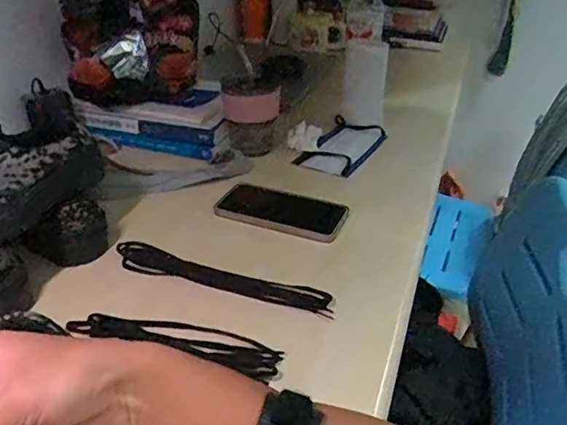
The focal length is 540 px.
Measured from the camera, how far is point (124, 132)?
842mm

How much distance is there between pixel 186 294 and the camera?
1.778 feet

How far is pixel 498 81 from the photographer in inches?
58.13

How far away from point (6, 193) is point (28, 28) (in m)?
0.390

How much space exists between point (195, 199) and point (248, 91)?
21.0 centimetres

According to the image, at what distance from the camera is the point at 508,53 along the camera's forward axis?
4.385 ft

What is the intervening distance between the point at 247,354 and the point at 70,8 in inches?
24.23

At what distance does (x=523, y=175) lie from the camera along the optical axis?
3.587 feet

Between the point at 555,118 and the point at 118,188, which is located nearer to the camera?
the point at 118,188

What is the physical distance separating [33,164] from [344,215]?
0.351m

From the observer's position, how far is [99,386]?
1.011ft

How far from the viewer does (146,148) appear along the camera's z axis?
2.749ft

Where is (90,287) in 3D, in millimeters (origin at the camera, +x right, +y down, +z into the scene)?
(-195, 75, 542)

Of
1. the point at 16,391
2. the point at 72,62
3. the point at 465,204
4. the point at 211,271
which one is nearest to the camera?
the point at 16,391

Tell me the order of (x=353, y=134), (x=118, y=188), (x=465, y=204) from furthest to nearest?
(x=465, y=204) → (x=353, y=134) → (x=118, y=188)

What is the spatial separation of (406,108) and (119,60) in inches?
20.05

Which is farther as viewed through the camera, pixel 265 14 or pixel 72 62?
pixel 265 14

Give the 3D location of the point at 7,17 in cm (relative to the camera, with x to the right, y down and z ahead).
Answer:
(-38.4, -27.3, 74.7)

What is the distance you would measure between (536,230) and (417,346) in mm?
217

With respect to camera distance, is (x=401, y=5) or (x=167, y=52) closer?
(x=167, y=52)

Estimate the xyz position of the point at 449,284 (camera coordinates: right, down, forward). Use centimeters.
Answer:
(32.8, 14.2, 106.0)

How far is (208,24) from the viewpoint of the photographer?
1.353 meters

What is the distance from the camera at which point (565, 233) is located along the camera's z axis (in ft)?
2.072
